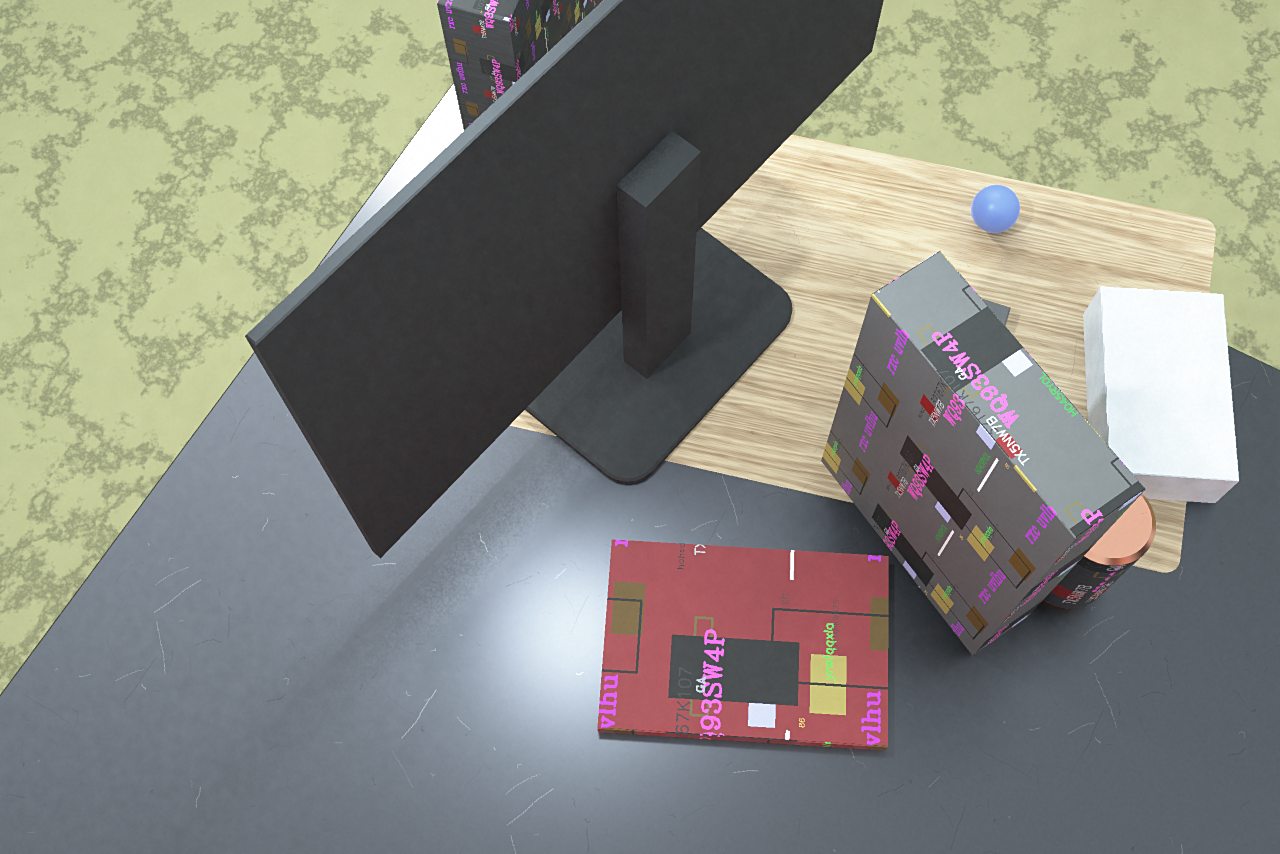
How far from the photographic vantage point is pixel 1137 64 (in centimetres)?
214.2

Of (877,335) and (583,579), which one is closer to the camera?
(877,335)

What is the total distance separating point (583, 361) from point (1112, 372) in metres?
0.418

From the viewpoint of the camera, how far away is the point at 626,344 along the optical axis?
3.791ft

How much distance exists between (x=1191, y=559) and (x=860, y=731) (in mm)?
299

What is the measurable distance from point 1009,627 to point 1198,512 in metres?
0.190

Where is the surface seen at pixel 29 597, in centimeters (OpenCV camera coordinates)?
(-77.3, 21.6, 184.9)

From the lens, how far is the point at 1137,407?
44.32 inches

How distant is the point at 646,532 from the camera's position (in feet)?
3.758

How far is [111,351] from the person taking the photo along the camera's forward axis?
197.8 centimetres

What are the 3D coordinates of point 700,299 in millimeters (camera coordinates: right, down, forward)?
(50, -106, 1211)

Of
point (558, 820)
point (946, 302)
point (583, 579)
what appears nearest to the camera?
point (946, 302)

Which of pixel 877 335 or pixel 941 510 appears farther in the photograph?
pixel 941 510

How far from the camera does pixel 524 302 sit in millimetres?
947

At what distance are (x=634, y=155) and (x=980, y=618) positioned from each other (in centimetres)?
41.3

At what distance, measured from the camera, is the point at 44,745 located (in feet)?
3.564

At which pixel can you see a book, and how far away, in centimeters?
(746, 645), 109.6 centimeters

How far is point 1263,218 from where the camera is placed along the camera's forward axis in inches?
80.42
